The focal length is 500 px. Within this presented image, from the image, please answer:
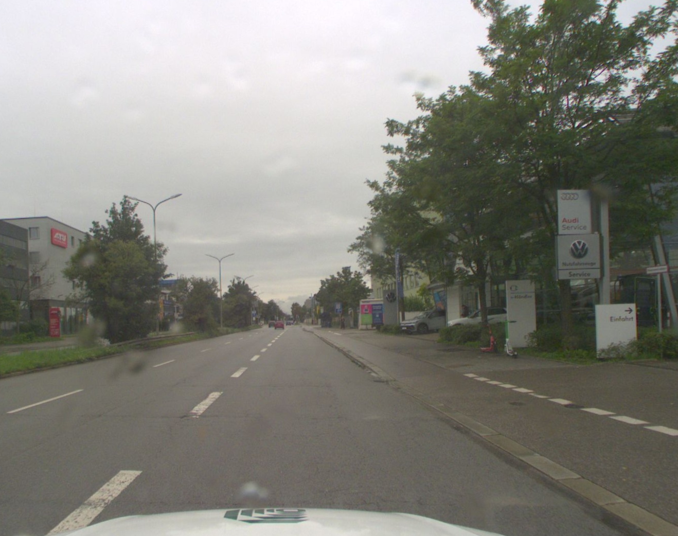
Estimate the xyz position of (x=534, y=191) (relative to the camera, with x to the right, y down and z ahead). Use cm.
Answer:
(611, -235, 1785)

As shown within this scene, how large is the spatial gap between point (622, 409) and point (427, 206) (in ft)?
49.4

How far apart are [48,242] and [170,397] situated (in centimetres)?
6016

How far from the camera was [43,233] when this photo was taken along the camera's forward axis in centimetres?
5893

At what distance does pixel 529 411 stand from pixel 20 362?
46.0 feet

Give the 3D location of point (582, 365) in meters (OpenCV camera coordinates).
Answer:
(6.01, 2.52, 13.67)

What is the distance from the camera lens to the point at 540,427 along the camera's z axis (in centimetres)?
700

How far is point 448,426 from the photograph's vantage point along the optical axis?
7.31 metres

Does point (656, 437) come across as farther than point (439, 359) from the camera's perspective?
No

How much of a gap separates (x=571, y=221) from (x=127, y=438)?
1313 centimetres

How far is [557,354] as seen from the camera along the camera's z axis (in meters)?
16.2

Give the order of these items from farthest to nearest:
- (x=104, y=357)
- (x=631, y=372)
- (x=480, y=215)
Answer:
(x=480, y=215)
(x=104, y=357)
(x=631, y=372)

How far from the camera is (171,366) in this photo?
1639 centimetres

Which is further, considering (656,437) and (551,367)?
(551,367)

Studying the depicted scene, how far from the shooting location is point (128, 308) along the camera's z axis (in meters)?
25.2

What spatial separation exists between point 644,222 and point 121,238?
2319cm

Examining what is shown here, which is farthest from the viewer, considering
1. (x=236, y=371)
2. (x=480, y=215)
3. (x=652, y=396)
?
(x=480, y=215)

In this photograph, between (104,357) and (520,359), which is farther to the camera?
(104,357)

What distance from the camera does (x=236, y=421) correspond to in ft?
23.9

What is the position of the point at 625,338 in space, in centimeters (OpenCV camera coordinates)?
(750, 197, 1476)

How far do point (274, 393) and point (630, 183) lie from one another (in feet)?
37.5

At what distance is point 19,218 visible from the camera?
58.2 meters

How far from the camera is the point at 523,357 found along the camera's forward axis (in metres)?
16.4
